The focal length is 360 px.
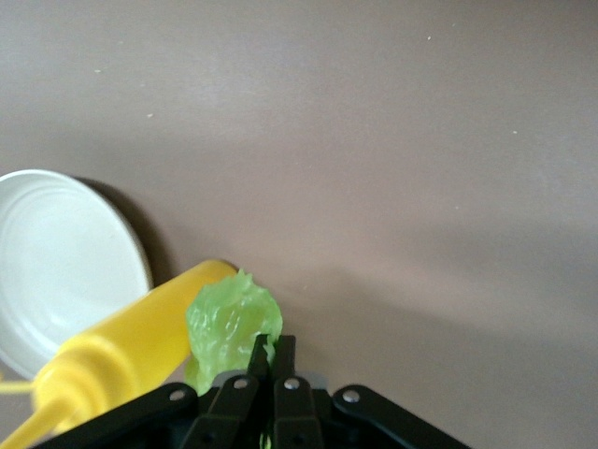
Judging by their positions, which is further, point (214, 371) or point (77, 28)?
point (77, 28)

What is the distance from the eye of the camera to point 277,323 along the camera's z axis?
161 millimetres

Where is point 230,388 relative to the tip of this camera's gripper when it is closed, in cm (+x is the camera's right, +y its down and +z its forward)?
(-1.2, -0.8, -4.9)

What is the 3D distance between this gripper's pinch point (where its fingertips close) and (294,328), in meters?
0.12

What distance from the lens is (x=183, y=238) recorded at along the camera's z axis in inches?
11.67

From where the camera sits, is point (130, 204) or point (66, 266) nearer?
point (130, 204)

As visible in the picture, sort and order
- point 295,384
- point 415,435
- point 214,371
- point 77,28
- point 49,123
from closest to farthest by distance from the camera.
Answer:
point 415,435 → point 295,384 → point 214,371 → point 77,28 → point 49,123

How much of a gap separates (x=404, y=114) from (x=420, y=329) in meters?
0.15

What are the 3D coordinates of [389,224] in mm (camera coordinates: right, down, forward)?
(62, -1, 256)

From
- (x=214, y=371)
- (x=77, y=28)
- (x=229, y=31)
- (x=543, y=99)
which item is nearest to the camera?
(x=214, y=371)

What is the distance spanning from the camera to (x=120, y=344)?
0.17m

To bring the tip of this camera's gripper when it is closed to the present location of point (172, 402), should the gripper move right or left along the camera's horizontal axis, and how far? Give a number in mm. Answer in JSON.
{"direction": "left", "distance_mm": 27}

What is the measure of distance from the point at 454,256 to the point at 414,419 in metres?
0.17

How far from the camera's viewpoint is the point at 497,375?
257 mm

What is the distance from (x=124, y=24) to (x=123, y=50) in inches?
0.72

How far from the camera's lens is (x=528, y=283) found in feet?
0.80

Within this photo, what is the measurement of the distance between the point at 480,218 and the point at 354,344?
0.13 metres

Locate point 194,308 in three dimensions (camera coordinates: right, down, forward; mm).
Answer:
(-51, 40, 174)

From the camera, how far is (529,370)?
252mm

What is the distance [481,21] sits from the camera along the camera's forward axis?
223 mm

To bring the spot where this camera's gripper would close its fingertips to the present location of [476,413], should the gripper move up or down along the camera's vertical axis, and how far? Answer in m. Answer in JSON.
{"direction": "down", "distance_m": 0.079}

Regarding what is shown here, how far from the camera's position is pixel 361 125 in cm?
25.0

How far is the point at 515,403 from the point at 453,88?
0.23 m

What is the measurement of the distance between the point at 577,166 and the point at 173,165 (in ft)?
0.93

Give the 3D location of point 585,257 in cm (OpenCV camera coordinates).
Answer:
(18.4, 2.1, 23.2)

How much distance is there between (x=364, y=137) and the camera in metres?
0.25
